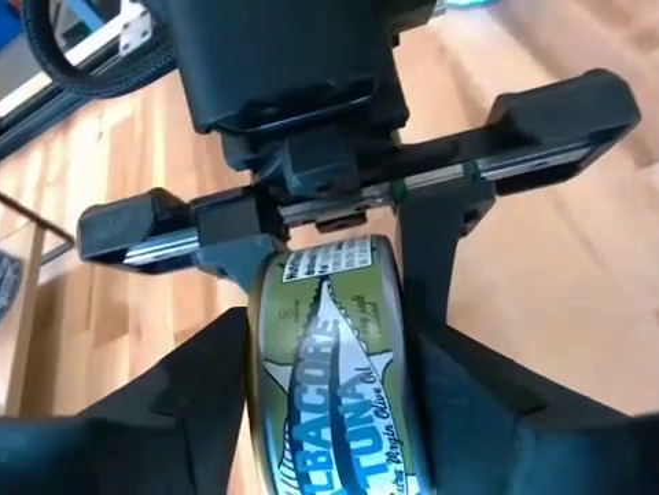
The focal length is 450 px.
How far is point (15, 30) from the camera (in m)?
3.807
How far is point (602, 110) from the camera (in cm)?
12.3
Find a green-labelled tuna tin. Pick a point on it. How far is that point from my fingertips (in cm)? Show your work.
Where the fingertips would meet: pixel (326, 329), depth ~ 11.0 cm
Green-labelled tuna tin: pixel (331, 371), depth ~ 8.8 cm
Ahead = object depth - fingertip depth = 8.8 - 11.0 = -2.2 cm
Right of the fingertips ~ -0.1 cm
Down from the fingertips ~ 0.5 cm
Distance = sqrt(ahead**2 + right**2 + down**2) = sqrt((-2.2)**2 + (-0.1)**2 + 0.5**2) = 2.3 cm
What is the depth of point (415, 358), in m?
0.090
